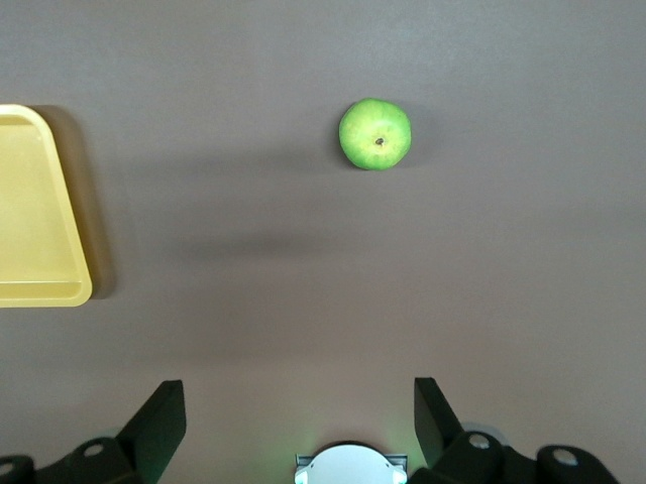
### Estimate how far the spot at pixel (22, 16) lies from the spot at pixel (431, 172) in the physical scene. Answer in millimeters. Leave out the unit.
496

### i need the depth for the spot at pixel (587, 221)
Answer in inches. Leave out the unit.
19.2

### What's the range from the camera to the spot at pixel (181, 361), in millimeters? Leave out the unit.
595

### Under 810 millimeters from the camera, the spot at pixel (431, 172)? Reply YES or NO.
YES

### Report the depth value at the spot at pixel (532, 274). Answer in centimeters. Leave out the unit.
51.8

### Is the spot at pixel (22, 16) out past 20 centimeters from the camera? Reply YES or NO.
YES

